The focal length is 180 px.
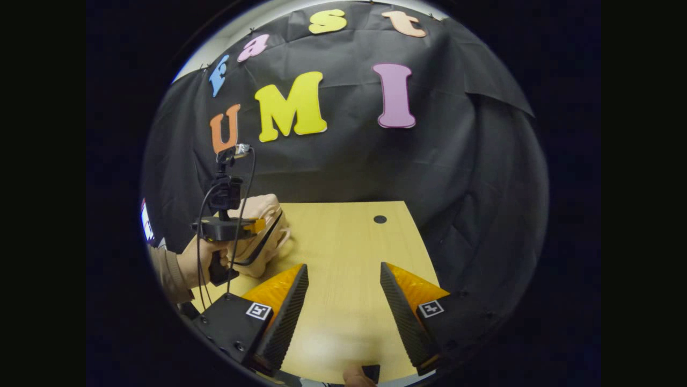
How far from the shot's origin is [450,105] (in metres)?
0.54

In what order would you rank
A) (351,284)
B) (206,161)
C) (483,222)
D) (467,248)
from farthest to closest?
(206,161)
(467,248)
(483,222)
(351,284)

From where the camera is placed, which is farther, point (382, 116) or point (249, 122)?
point (249, 122)

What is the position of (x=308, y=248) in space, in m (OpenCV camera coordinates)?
(-0.127, 0.203, 0.527)

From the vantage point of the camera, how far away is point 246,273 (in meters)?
0.39

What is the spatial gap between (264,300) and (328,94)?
28.35 inches

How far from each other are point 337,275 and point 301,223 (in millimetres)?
312

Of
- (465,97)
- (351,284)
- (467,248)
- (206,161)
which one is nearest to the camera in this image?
(351,284)

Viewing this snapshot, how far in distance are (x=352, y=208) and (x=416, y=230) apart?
1.000 ft

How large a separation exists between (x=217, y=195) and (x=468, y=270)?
1.19 meters

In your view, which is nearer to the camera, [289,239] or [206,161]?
[289,239]

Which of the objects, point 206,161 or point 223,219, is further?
point 206,161

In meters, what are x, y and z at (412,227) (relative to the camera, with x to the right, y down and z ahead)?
(0.256, 0.141, 0.601)

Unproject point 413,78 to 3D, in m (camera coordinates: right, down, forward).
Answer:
(0.276, -0.545, 0.480)

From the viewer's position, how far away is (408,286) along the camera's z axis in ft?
0.33

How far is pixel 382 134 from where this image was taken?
0.61m

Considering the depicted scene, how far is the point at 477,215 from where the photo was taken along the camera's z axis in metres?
0.67

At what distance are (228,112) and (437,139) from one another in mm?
1106

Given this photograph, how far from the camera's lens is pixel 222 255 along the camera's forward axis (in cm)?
24.0

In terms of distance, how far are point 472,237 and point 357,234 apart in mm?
677

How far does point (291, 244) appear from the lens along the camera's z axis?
0.54 m

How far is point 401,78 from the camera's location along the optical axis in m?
0.48

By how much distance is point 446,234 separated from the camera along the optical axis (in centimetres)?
87.2
